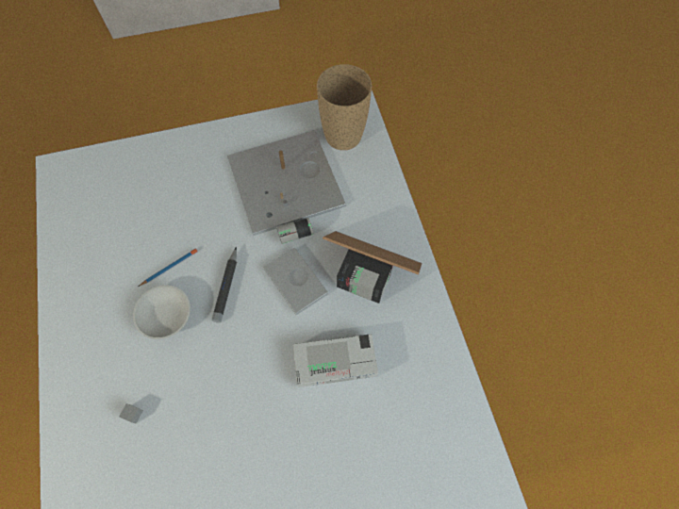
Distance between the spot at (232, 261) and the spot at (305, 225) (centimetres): 14.4cm
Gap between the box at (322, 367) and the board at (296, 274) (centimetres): 5.7cm
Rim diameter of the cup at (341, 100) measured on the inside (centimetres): 9.5cm
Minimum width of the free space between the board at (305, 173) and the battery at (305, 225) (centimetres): 0.9cm
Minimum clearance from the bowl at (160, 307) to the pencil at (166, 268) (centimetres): 3.0cm
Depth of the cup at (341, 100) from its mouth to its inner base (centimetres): 14.0cm
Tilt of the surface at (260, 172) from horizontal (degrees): 0°
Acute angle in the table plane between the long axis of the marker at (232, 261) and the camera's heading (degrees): 8°
